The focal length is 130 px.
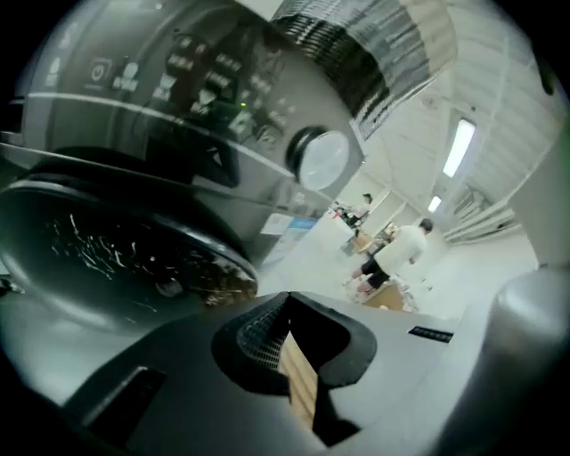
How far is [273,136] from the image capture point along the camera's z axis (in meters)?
0.099

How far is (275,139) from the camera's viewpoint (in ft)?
0.332

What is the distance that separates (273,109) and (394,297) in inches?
97.09

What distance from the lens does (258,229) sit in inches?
6.63

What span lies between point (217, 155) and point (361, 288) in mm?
2720

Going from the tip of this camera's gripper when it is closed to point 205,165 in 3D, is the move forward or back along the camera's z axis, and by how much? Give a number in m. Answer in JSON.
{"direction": "back", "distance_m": 0.021}

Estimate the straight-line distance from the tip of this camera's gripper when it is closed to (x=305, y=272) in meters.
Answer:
1.770

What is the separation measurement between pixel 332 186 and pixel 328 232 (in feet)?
8.387

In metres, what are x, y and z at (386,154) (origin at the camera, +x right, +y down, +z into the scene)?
(2.821, -2.023, 2.968)

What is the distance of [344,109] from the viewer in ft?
0.347

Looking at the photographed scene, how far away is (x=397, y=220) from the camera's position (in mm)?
4159

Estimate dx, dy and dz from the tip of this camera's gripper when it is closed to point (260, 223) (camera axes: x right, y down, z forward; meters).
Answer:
(-0.039, -0.058, 0.053)

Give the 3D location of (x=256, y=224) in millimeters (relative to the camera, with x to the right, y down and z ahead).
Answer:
(-35, -2, 161)

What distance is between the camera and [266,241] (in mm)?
195

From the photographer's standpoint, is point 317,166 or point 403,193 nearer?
point 317,166

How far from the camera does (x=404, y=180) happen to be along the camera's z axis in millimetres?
3321

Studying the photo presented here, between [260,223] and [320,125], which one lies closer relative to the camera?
[320,125]

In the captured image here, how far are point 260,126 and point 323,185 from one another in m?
0.092

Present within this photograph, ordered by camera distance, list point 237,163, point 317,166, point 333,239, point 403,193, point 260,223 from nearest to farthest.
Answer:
point 237,163
point 317,166
point 260,223
point 333,239
point 403,193

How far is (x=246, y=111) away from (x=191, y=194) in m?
0.078

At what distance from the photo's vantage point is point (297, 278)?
1590 mm

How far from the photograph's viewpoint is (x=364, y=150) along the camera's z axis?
17.1 centimetres

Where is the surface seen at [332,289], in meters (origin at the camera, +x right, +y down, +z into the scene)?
(0.685, 0.926, 1.807)

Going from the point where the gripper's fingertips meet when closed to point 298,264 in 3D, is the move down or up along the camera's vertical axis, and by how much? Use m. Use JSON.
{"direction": "down", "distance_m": 0.462}

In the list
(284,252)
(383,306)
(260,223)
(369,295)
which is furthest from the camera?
(369,295)

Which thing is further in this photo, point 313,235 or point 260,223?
point 313,235

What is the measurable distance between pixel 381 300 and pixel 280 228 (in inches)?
94.14
